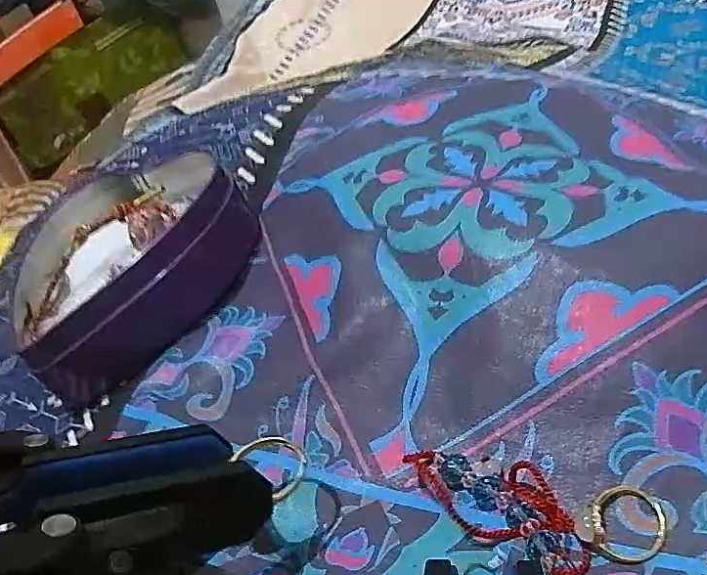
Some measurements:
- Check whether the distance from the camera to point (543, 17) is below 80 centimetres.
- yep
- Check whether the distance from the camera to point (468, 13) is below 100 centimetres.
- yep
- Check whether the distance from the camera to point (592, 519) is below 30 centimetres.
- yep
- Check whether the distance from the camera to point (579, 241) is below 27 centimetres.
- yep
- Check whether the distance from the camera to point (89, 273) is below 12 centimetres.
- nope
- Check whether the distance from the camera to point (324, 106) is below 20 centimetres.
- nope
